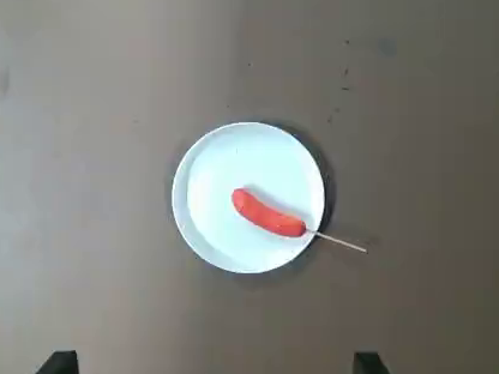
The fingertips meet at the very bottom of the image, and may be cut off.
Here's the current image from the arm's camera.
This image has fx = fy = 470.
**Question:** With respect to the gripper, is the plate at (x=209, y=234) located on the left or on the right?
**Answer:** left

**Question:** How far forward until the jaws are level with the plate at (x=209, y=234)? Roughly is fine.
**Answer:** 0.42 meters

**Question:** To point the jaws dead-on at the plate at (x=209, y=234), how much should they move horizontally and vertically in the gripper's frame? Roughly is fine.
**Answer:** left by 0.04 meters / down by 0.05 meters

